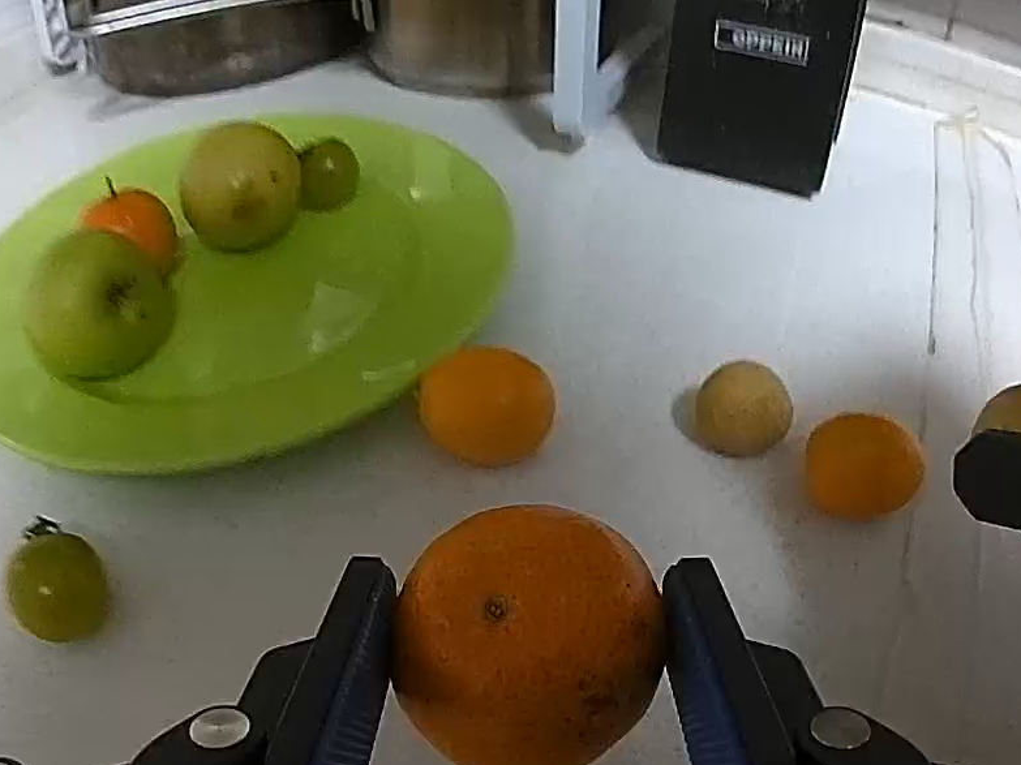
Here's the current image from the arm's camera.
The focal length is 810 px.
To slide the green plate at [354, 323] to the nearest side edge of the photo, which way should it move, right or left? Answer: left
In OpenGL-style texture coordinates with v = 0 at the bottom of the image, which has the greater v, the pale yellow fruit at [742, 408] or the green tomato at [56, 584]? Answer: the pale yellow fruit
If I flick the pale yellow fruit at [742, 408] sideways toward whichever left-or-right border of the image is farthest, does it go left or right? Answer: left
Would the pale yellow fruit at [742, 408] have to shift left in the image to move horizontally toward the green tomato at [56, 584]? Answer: yes
